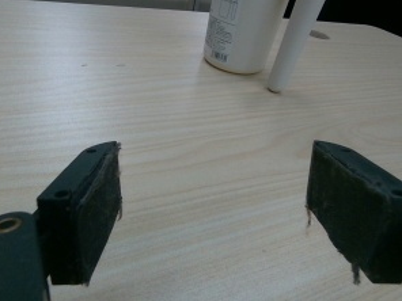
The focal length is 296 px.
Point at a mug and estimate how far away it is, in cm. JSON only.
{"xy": [244, 22], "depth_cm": 27.1}
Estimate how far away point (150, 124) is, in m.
0.209
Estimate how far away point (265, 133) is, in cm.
22.7
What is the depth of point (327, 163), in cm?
9.1
